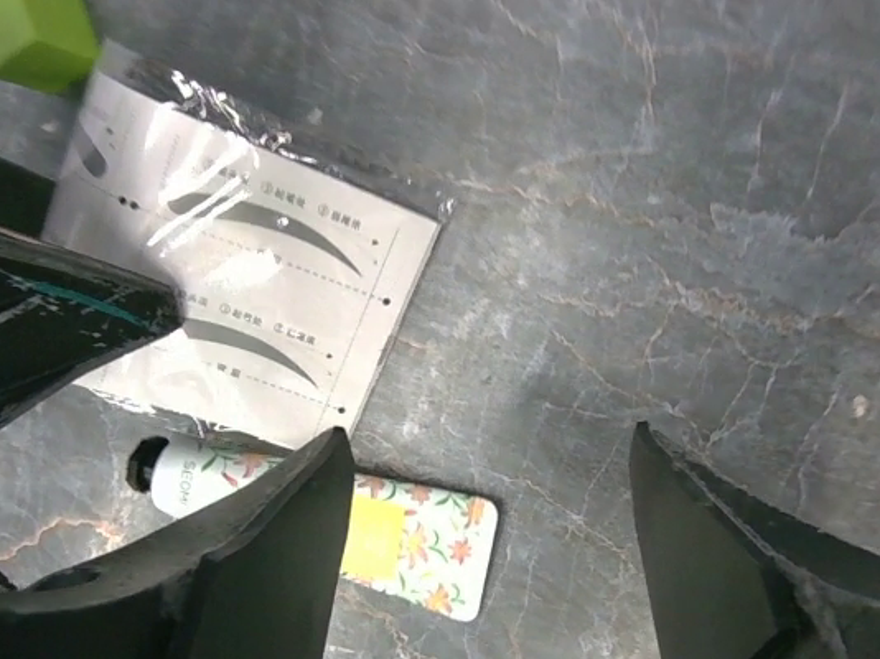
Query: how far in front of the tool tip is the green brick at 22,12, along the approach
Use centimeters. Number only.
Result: 13.4
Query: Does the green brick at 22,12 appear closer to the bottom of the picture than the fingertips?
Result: no
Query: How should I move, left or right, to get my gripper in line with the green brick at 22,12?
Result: left
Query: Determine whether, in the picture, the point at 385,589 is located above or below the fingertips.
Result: below
